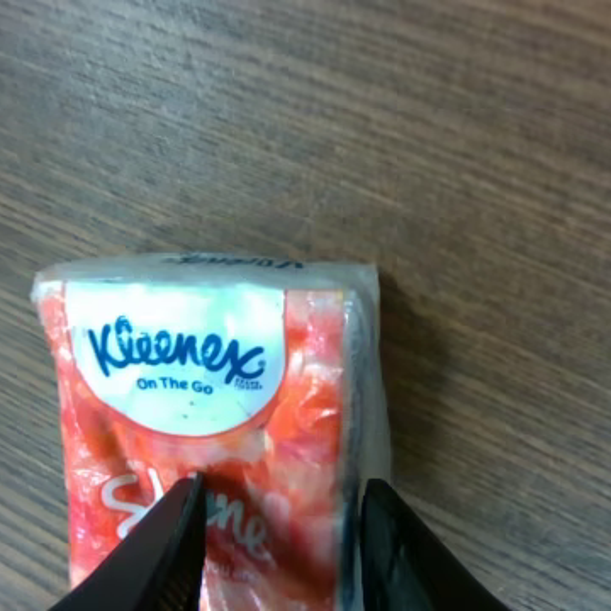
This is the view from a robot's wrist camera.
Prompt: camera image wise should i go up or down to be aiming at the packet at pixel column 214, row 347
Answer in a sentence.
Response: The gripper should go up.

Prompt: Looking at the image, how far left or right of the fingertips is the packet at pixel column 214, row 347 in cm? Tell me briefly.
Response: Close to 1.0 cm to the left.

